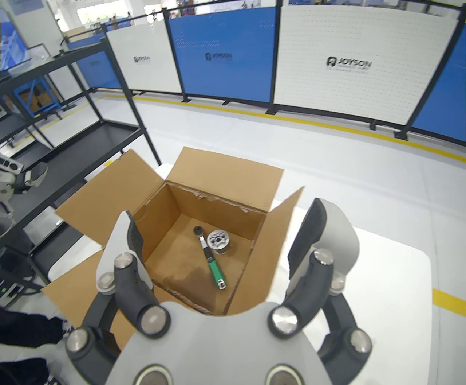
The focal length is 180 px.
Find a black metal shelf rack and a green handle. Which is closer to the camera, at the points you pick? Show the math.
Black metal shelf rack: at (72, 145), depth ≈ 80.4 cm
Green handle: at (212, 260), depth ≈ 47.3 cm
Comparison: 47.3 < 80.4
Answer: green handle
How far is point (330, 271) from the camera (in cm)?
7.1
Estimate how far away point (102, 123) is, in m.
0.896
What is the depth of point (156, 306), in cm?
6.1
